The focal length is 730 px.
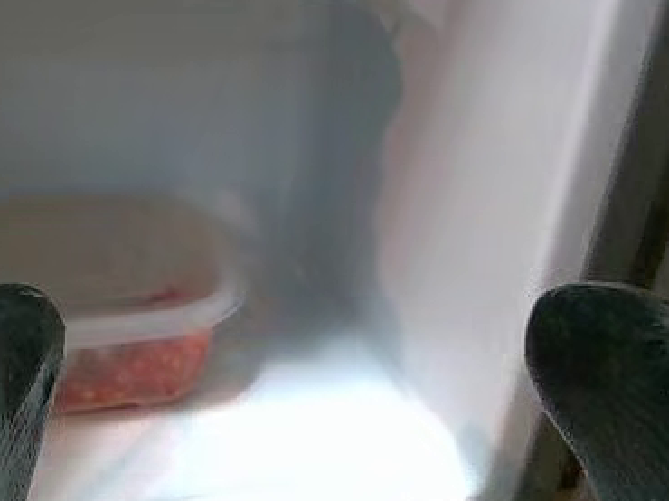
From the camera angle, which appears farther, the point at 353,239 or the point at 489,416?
the point at 353,239

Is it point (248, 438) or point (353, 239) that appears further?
point (353, 239)

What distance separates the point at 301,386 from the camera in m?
0.354

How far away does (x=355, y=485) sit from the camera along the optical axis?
302mm

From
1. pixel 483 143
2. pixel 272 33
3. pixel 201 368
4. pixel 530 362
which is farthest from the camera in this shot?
pixel 272 33

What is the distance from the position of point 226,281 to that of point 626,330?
25.0 centimetres

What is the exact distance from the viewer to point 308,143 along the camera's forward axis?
414 millimetres

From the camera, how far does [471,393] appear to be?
11.82 inches

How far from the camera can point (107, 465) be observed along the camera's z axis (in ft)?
0.961

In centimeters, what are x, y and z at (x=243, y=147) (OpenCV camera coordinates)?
(-5.2, -5.8, 41.0)

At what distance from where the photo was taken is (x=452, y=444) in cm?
31.3

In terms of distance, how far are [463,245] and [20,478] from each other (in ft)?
0.769

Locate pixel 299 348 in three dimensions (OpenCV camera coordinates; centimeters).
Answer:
(-1.9, 5.1, 38.1)

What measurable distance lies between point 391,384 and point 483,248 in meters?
0.100

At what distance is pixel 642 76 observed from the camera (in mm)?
220

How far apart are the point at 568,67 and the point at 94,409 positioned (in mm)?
231

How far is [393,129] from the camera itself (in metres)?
0.336

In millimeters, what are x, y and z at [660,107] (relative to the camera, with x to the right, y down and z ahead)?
(93, -41, 223)

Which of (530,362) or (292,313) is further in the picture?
(292,313)

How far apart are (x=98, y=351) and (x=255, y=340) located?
4.13 inches

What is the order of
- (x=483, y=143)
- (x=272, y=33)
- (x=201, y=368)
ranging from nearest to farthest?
1. (x=483, y=143)
2. (x=201, y=368)
3. (x=272, y=33)

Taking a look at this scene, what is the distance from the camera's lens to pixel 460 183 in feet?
0.957

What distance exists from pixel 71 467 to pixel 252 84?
8.56 inches
